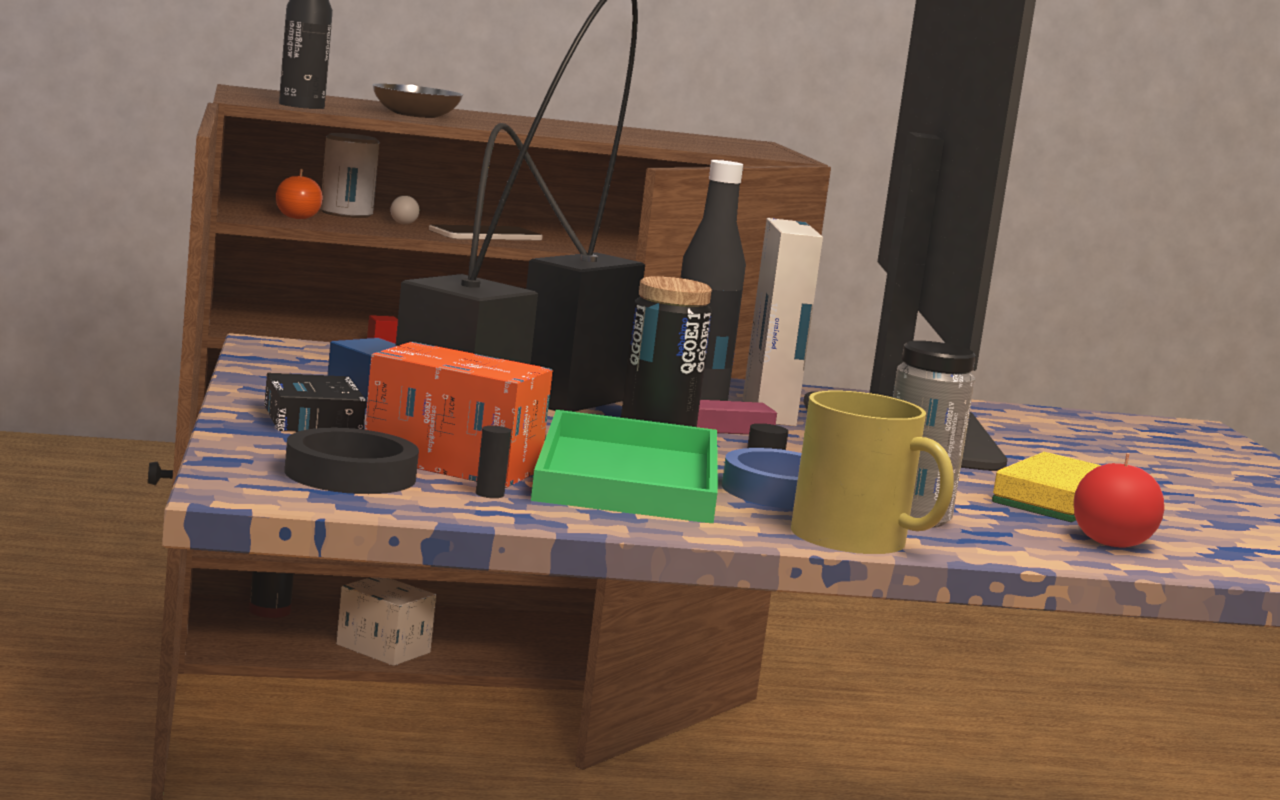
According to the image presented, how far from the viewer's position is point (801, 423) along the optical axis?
1.83 m

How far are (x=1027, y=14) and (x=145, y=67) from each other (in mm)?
2516

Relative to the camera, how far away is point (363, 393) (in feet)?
5.51

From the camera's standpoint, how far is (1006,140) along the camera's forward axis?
1.50 meters

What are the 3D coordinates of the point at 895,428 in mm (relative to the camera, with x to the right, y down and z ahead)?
(186, 21, 1412)

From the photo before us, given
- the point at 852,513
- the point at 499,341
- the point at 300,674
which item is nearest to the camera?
the point at 852,513

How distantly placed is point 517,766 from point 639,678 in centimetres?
20.0

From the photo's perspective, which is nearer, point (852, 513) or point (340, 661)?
point (852, 513)

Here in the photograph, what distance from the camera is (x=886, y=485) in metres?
1.42

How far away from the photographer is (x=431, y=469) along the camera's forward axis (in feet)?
4.94

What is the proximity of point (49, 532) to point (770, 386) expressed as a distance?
1786 millimetres

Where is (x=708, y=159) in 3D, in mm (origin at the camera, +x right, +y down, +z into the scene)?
(93, -327, 2643)

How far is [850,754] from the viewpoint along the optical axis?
2.68 m

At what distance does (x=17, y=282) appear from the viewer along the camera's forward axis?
3698mm

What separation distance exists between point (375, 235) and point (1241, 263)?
2282 millimetres

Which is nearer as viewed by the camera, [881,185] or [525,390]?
[525,390]

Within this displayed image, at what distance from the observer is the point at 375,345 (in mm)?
1711
